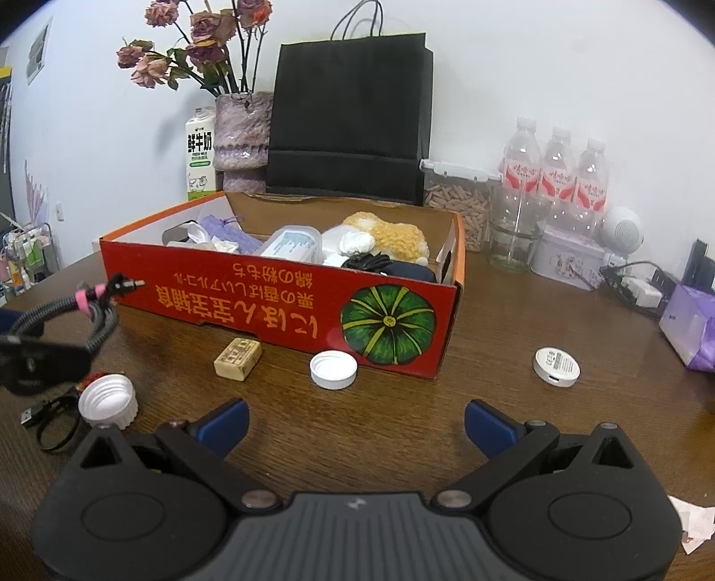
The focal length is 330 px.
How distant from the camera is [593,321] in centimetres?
31.5

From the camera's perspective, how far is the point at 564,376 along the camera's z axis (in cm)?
21.6

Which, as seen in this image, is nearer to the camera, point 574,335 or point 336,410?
point 336,410

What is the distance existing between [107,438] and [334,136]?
19.88 inches

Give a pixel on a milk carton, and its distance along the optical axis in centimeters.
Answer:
[200,157], 56.2 centimeters

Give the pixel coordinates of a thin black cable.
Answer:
(48,425)

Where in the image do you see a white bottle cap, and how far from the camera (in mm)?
[333, 368], 212 mm

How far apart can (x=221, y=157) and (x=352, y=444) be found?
0.557 meters

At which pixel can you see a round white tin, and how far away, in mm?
(556, 367), 225 mm

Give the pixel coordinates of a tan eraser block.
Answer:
(238, 358)

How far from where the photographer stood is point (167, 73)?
0.412m

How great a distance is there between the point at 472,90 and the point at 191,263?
51.7 centimetres

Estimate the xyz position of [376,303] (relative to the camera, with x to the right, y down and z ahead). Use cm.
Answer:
(1.1, -1.2, 20.0)

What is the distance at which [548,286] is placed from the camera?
390 millimetres

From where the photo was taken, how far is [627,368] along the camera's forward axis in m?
0.240

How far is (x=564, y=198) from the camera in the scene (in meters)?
0.425

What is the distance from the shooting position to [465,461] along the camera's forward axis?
165 mm

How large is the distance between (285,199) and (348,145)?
0.456ft

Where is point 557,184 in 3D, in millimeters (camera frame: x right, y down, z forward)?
(311, -217, 421)

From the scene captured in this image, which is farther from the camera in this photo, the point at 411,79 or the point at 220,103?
the point at 220,103

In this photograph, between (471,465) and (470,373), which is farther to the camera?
(470,373)

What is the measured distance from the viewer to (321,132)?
45.9 centimetres

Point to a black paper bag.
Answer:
(348, 133)
